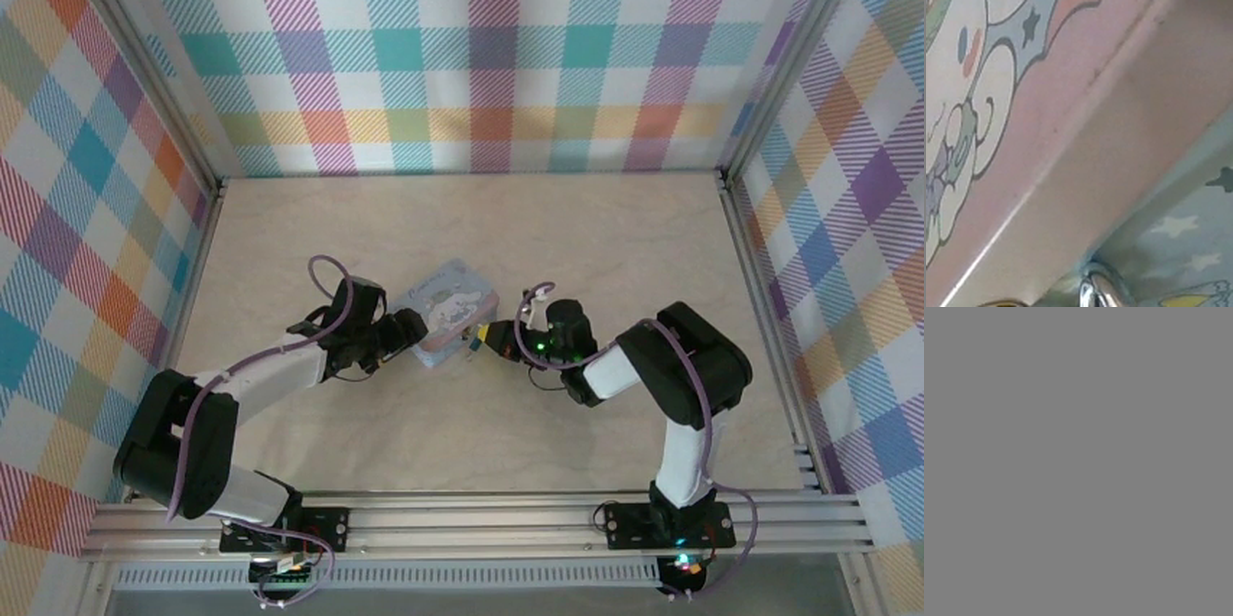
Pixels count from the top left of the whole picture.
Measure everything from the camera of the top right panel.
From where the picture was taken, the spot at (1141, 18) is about 6.3 centimeters away.
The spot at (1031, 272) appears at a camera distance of 9.8 centimeters.
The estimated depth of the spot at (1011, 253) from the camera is 9.3 centimeters.
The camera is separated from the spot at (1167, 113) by 7.1 centimeters.
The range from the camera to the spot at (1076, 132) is 7.3 centimeters.
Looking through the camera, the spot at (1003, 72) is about 9.9 centimeters away.
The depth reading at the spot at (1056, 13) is 8.4 centimeters.
